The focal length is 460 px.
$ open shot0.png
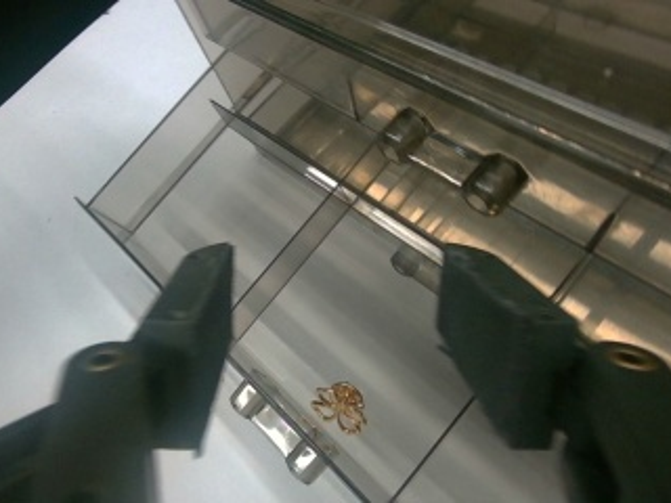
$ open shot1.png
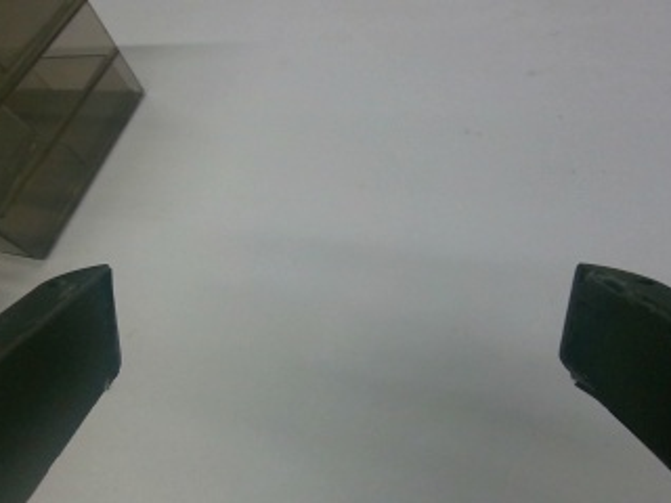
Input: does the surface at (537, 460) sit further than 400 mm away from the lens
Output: nope
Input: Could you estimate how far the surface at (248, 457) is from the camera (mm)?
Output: 172 mm
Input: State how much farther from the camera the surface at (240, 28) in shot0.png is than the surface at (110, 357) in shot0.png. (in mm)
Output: 77 mm
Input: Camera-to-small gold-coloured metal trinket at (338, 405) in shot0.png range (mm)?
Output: 133 mm
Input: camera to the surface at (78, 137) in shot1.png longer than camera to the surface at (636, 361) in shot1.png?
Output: yep
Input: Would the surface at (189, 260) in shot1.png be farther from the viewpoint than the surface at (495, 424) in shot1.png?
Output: yep
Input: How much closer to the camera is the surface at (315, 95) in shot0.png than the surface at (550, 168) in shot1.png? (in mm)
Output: 77 mm
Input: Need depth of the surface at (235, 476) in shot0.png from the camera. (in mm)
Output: 170 mm
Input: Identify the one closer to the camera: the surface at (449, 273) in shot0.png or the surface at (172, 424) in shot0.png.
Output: the surface at (172, 424) in shot0.png
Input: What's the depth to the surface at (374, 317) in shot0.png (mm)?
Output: 187 mm
